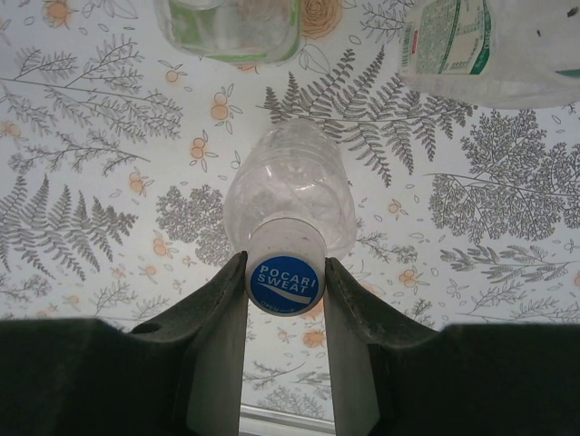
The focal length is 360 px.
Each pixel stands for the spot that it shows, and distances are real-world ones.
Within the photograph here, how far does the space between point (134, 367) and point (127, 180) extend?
279mm

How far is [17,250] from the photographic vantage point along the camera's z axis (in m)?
0.33

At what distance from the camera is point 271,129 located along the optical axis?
0.895 ft

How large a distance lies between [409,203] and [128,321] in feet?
0.93

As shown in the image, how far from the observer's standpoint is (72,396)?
1.33 inches

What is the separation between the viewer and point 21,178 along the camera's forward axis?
11.88 inches

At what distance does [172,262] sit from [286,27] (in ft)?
0.74

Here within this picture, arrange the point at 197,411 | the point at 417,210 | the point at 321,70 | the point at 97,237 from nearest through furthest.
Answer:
the point at 197,411 < the point at 321,70 < the point at 417,210 < the point at 97,237

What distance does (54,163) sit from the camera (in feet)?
0.97

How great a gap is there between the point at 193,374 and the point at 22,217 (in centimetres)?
33.8

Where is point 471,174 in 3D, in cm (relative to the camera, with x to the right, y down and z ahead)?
(14.1, -3.3, 27.5)

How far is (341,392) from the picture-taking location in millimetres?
98

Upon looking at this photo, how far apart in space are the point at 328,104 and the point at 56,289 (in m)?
0.30

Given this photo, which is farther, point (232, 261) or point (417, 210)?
point (417, 210)

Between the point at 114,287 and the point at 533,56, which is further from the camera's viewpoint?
the point at 114,287

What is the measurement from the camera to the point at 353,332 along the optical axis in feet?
0.26

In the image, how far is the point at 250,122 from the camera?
272 millimetres

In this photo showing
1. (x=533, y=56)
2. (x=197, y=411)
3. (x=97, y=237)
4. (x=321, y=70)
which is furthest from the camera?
(x=97, y=237)

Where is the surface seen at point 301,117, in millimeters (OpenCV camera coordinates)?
(9, -76, 268)

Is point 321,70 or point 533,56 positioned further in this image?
point 321,70

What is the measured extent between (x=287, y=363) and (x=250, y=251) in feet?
0.83

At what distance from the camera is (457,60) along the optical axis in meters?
0.16

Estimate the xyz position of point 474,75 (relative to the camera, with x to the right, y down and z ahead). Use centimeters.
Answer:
(7.8, -6.0, 14.9)
